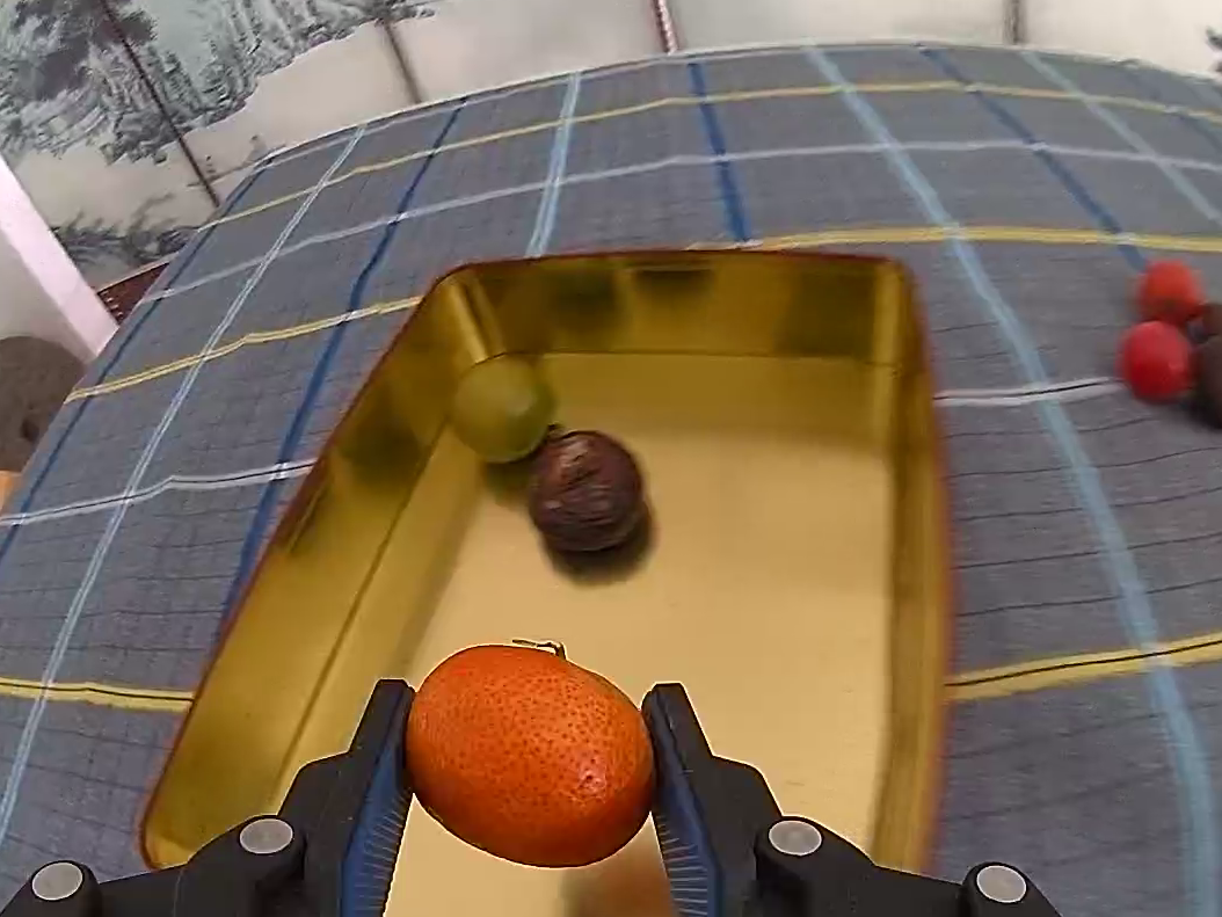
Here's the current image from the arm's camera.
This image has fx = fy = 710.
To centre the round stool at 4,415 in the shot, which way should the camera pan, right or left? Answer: left
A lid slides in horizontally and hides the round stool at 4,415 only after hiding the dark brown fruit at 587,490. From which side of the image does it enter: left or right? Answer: right
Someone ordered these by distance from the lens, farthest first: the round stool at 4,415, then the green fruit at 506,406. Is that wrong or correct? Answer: correct
